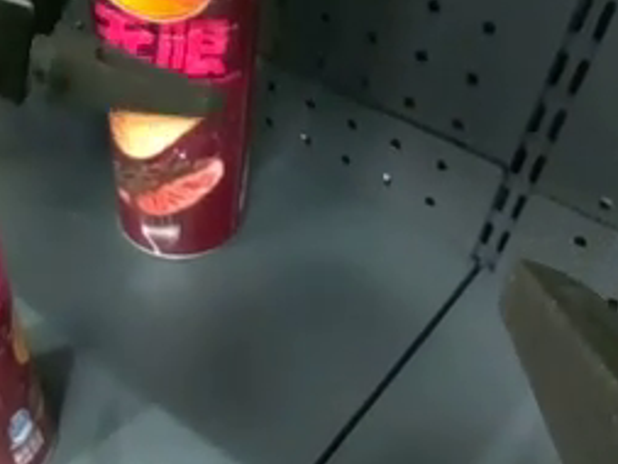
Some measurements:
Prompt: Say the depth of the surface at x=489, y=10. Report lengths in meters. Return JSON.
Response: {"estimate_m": 0.362}

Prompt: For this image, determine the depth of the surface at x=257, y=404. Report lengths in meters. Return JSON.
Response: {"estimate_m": 0.367}

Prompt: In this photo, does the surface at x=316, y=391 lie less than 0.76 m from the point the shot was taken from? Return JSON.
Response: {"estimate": true}

